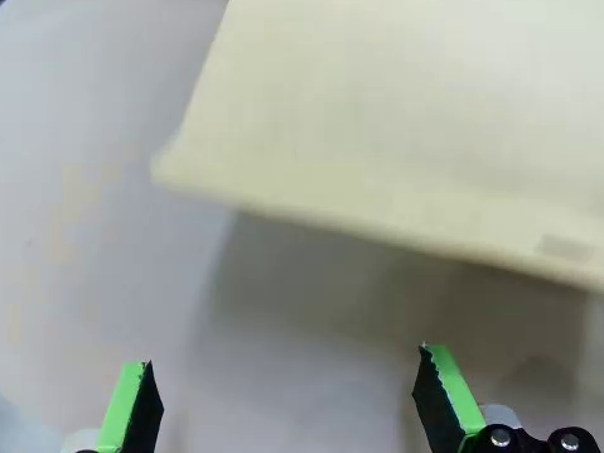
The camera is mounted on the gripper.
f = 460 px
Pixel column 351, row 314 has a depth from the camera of 19.3 cm.
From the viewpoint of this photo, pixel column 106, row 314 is 20.1 cm away.
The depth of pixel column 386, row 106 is 13.2 cm.
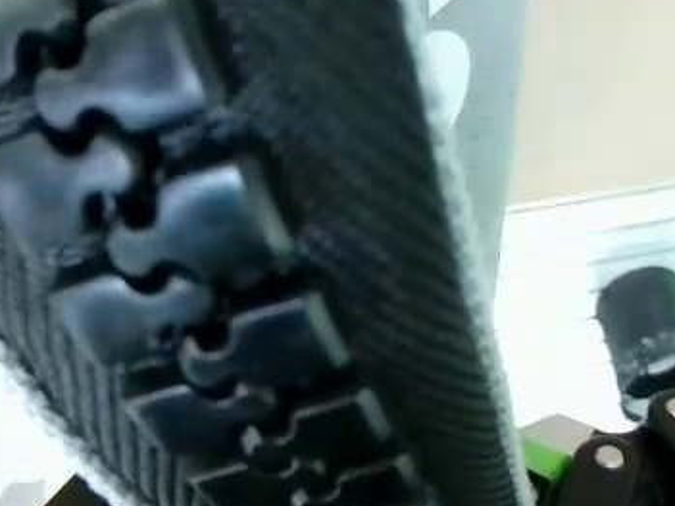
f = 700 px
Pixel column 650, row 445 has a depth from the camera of 11.5 cm.
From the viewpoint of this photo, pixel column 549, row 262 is 52.6 cm away.
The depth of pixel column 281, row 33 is 5.4 cm.
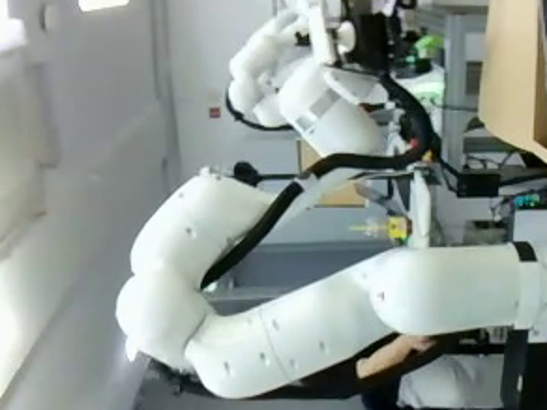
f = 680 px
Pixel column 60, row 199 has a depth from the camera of 351.2 cm.
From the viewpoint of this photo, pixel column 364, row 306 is 84.1 cm away.
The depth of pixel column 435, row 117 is 225.2 cm.
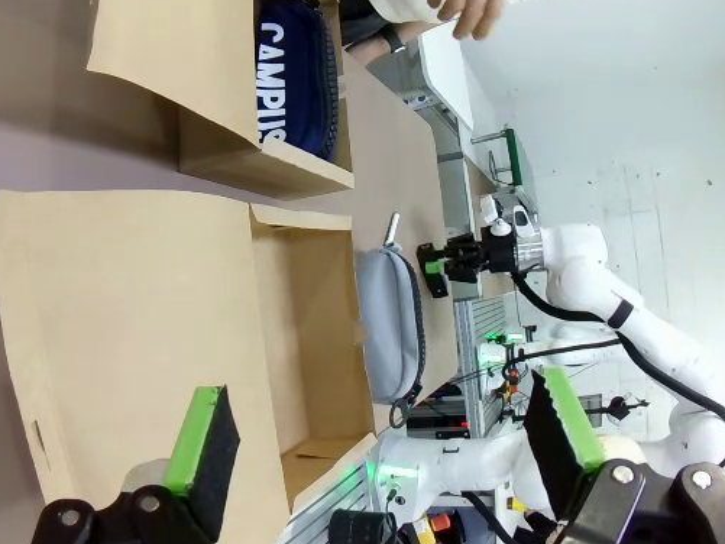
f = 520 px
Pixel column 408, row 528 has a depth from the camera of 105.1 cm.
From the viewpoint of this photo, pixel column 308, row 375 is 58.3 cm away.
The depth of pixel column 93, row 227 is 24.8 cm.
